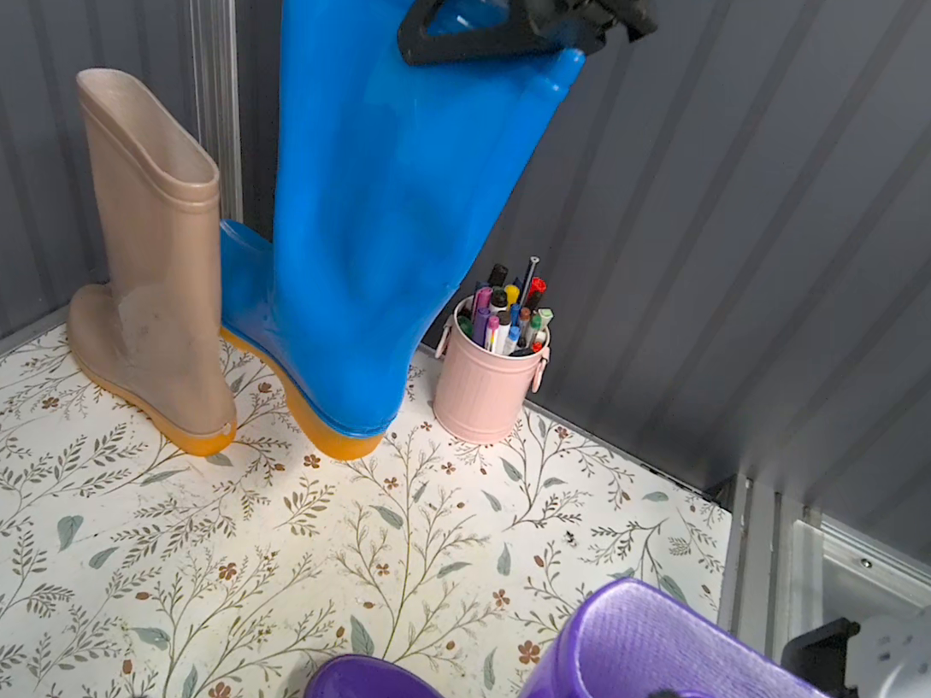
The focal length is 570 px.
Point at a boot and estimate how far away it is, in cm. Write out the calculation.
Pixel: (143, 323)
Endpoints: (130, 76), (155, 425)
Apparent size = √((155 − 130)² + (425 − 76)²) = 350 px
Actual size ≈ 27.3 cm
Depth = focal length × actual size ÷ apparent size = 570 × 27.3 ÷ 350 = 44.5 cm
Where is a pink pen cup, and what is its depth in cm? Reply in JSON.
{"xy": [485, 384], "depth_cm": 55.2}
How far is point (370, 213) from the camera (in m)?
0.320
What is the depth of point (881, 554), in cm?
59.1
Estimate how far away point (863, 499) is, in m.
0.588
